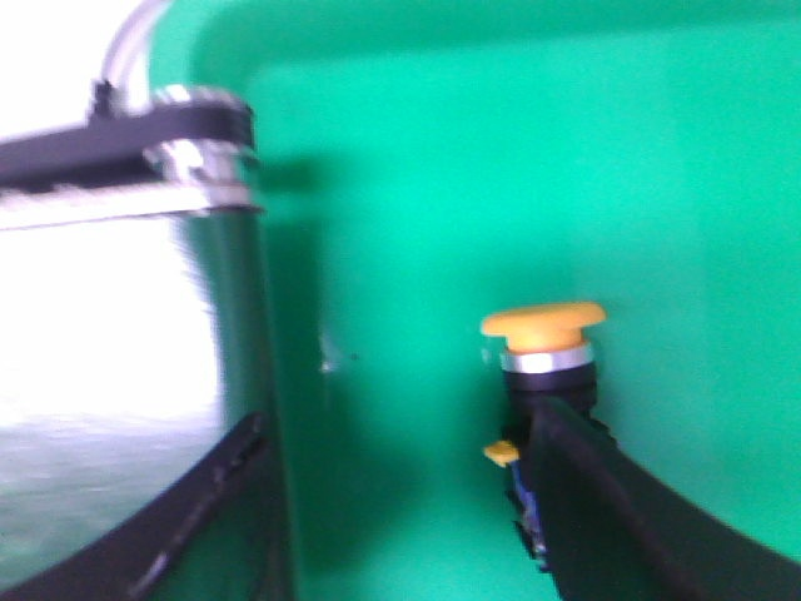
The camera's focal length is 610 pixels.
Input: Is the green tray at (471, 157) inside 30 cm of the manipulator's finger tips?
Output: Yes
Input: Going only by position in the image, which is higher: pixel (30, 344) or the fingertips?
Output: Pixel (30, 344)
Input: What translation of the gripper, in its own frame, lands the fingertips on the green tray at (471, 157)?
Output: Right by 2.3 cm, then up by 3.6 cm, then forward by 12.7 cm
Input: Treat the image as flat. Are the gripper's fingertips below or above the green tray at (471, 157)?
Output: Below
